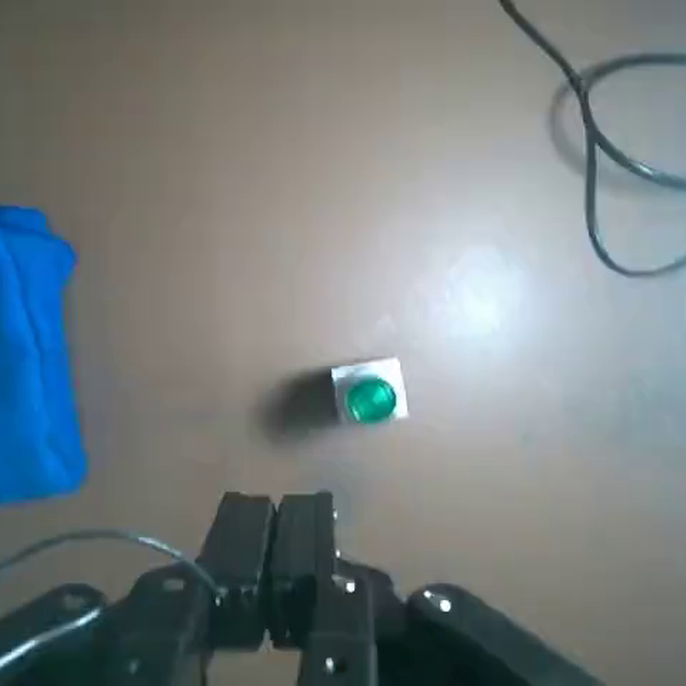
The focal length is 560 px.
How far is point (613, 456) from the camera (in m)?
0.337
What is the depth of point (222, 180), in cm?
33.6
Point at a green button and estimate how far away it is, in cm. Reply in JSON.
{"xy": [370, 400], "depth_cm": 25.9}
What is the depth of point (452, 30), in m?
0.327
